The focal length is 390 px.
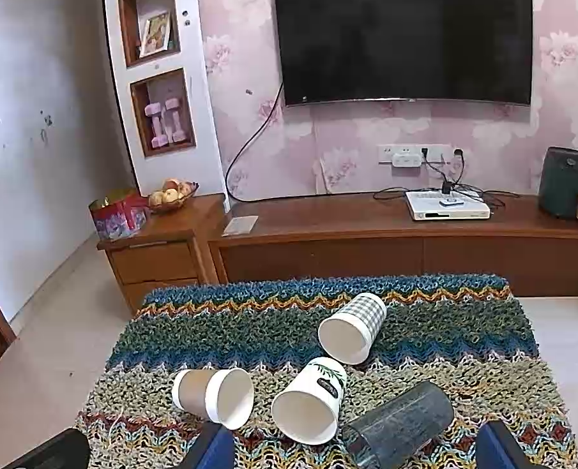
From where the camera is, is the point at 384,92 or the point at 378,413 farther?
the point at 384,92

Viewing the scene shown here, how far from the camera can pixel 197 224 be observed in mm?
1541

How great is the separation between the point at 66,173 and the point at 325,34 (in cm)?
205.6

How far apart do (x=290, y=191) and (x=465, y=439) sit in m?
1.639

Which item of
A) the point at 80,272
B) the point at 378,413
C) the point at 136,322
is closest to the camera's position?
the point at 378,413

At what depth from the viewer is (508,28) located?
4.399ft

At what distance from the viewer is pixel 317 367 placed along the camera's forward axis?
41.8 cm

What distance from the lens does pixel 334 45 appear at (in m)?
1.542

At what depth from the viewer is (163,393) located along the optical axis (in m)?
0.496

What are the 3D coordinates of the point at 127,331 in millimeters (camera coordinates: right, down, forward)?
(-291, 156, 645)

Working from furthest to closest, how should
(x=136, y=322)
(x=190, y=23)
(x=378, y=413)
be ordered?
(x=190, y=23), (x=136, y=322), (x=378, y=413)

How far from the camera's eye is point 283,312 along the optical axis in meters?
0.618

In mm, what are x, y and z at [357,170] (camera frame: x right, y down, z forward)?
(309, -304, 1820)

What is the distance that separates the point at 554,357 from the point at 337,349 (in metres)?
1.193

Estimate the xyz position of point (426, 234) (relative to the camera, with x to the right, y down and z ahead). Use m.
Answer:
(0.522, -0.010, 1.454)

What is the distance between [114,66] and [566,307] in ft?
7.723

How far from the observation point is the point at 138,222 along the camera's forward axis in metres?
1.605

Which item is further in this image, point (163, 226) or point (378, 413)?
point (163, 226)

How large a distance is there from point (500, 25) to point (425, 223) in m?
0.962

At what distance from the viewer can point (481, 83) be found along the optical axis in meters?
1.480

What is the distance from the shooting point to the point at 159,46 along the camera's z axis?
1603 millimetres

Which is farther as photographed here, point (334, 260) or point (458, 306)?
point (334, 260)

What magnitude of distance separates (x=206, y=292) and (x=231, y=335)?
14.9cm
